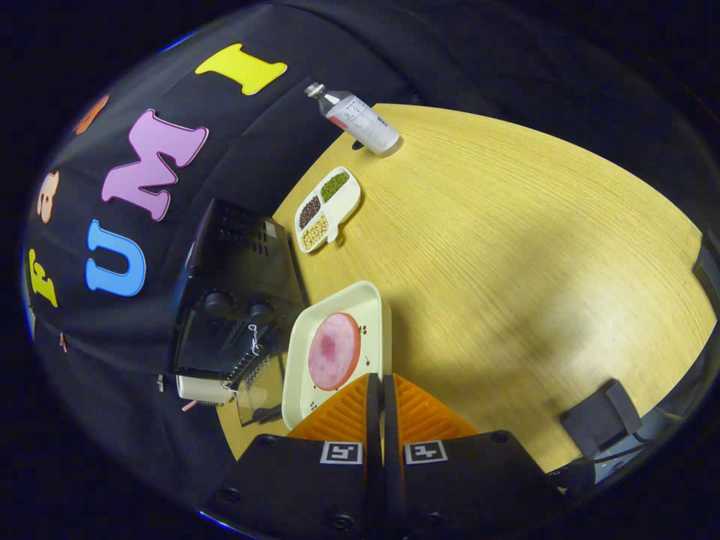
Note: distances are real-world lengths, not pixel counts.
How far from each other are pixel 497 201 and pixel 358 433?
0.26m

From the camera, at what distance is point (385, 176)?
363 mm

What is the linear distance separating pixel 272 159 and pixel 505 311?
29.57 inches

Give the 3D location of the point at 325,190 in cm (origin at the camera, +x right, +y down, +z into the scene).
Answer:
(-6.7, -17.6, 44.7)

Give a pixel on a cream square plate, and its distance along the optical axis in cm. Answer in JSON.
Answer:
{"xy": [303, 352], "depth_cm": 24.5}

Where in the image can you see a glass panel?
[258, 395]

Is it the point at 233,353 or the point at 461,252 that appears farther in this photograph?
the point at 233,353

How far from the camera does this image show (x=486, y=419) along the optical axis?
0.492 feet

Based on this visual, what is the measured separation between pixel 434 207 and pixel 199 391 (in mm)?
670

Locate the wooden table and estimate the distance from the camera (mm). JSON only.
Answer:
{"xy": [507, 262], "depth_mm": 193}

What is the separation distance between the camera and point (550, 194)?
175 mm

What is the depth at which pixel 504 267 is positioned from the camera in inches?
7.65

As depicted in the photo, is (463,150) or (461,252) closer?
(461,252)

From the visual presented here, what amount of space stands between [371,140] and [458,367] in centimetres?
37.2

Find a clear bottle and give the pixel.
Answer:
(358, 119)

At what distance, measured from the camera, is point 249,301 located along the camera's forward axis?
301 mm

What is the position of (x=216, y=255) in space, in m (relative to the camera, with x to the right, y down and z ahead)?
(-0.191, -0.024, 0.287)

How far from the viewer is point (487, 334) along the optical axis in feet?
0.60

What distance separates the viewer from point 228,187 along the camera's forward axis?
2.122ft

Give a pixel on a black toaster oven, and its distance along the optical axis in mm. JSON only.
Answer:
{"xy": [232, 289], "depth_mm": 277}

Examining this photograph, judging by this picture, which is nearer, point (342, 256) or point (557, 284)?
point (557, 284)

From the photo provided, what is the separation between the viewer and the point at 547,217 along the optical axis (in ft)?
0.57
